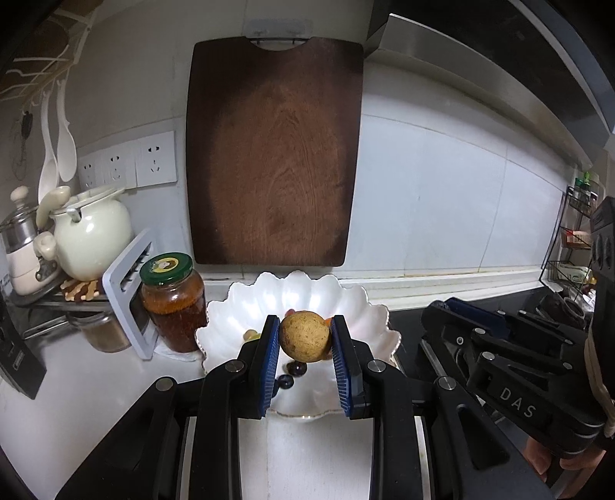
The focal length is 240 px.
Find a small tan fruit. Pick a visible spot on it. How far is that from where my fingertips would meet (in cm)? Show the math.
Where the fingertips would meet: at (304, 322), depth ≈ 13.1 cm
Small tan fruit: at (304, 332), depth ≈ 10.3 cm
Forward = object depth − fingertip depth = 10.3 − 13.1 = -2.8 cm
Right of the fingertips ≈ 0.0 cm
Down from the fingertips ≈ -0.3 cm
Straight-line distance = √(forward² + right² + down²) = √((-2.8)² + 0.0² + (-0.3)²) = 2.8 cm
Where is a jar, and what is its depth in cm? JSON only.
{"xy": [172, 289], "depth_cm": 27.9}
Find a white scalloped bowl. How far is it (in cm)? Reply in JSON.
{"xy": [312, 396], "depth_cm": 27.6}
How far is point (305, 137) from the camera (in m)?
0.312
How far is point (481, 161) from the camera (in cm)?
36.8
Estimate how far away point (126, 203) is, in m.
0.346
